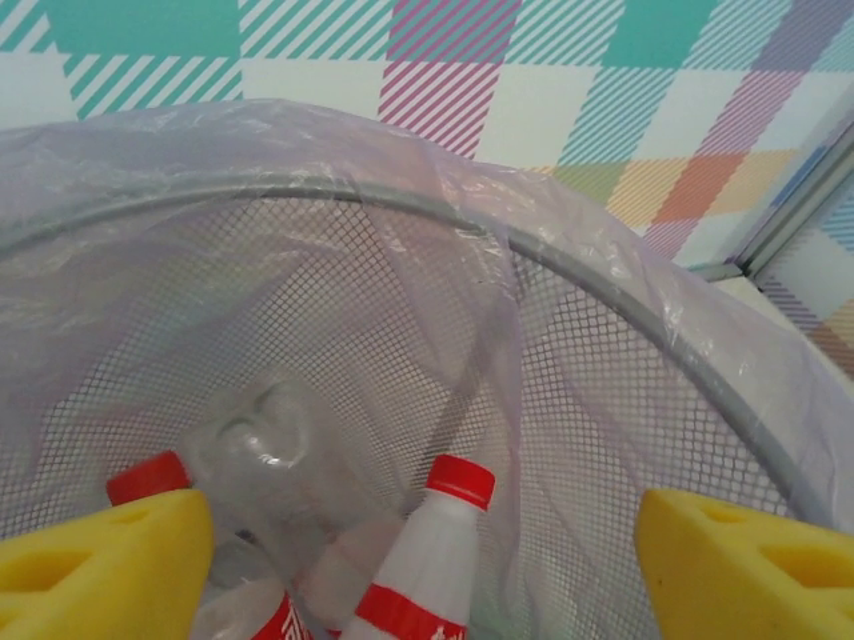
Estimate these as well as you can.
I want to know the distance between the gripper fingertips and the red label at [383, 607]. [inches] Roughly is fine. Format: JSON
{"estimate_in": 5}
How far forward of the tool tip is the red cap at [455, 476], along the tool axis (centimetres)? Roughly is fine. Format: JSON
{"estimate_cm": 11}
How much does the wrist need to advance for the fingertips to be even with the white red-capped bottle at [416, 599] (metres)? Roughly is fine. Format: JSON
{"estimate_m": 0.07}
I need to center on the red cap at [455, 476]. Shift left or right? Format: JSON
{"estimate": "right"}
